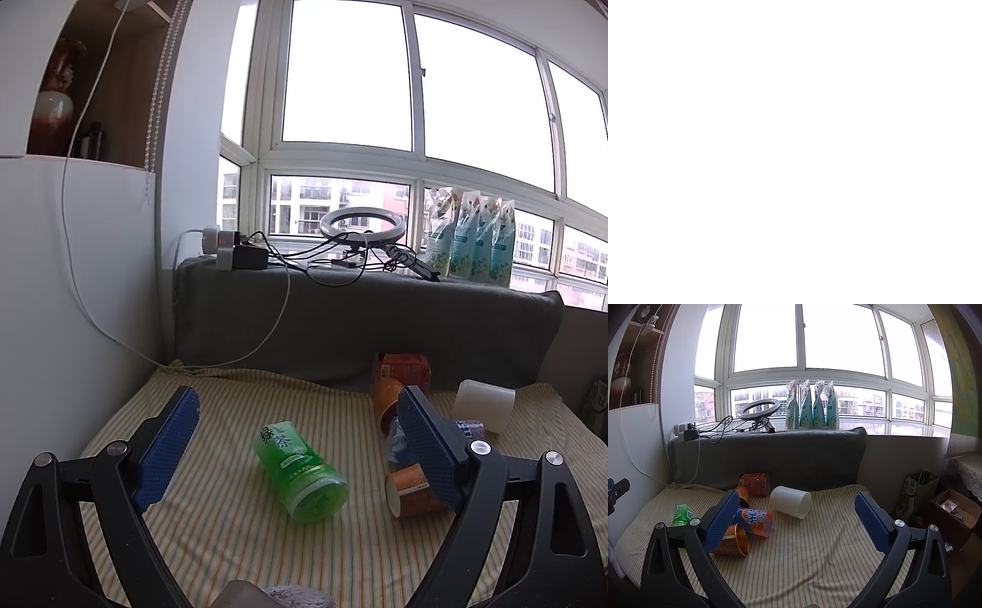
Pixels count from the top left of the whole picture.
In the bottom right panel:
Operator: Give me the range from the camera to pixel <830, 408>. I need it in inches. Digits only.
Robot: 25
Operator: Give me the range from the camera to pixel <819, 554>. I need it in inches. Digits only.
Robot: 9
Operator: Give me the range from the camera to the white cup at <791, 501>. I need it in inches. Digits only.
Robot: 13
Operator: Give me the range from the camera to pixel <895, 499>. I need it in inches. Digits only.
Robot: 23
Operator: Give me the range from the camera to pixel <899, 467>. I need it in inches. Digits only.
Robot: 20
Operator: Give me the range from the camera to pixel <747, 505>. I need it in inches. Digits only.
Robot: 14
